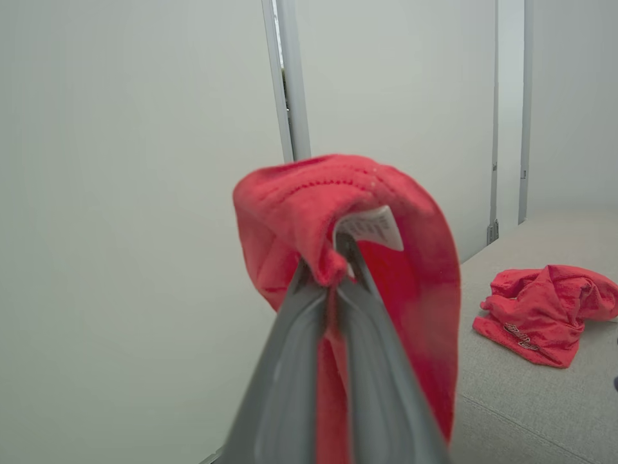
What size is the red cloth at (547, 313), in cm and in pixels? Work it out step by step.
Actual size ≈ 15.0 cm
Edges: (523, 357), (574, 267)
Size in the image = √((574 - 523)² + (357 - 267)²) = 103 px
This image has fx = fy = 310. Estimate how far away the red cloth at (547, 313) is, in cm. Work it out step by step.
Depth = focal length × actual size / size in the image = 310 × 15.0 / 103 = 45.1 cm
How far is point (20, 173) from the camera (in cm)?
40.3
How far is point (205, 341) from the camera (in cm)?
61.7
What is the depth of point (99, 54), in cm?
44.6
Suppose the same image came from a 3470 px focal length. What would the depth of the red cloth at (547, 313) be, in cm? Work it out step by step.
Depth = focal length × actual size / size in the image = 3470 × 15.0 / 103 = 505.3 cm
